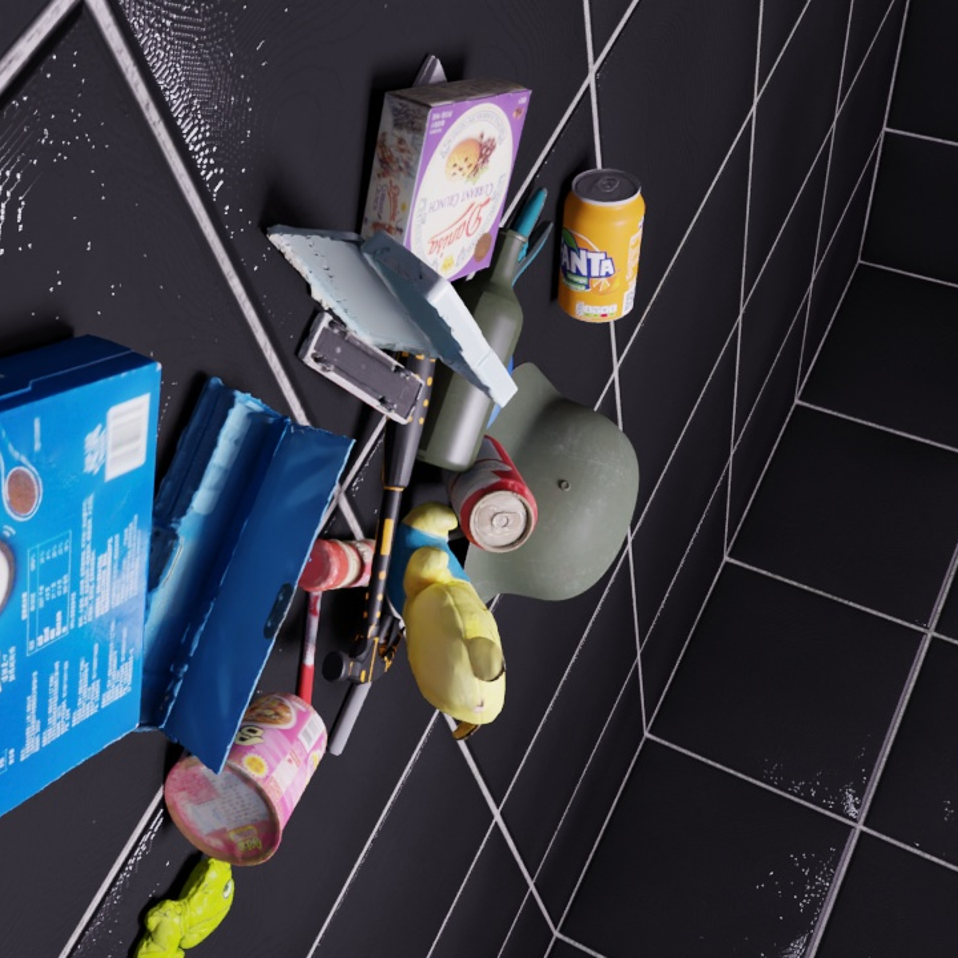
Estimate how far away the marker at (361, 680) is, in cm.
115.6
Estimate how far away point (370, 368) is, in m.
0.88
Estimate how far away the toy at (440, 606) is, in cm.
107.7
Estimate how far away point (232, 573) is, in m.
0.73
